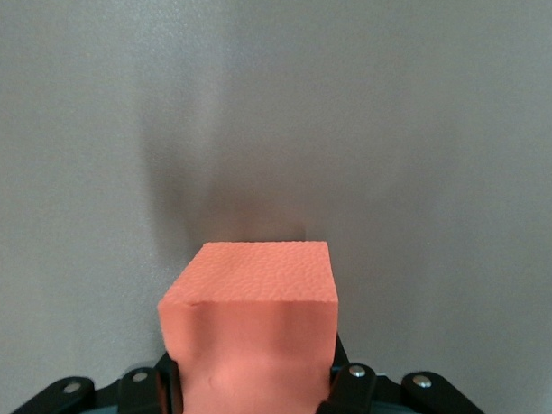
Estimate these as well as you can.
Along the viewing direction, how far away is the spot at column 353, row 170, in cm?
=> 16.5 cm
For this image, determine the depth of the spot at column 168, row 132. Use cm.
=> 15.4 cm
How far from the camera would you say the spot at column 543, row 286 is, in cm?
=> 19.2 cm
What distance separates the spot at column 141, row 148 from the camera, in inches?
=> 6.1 in
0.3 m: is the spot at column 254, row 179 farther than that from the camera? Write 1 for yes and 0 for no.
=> 0
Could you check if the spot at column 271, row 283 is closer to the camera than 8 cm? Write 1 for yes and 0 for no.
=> 0
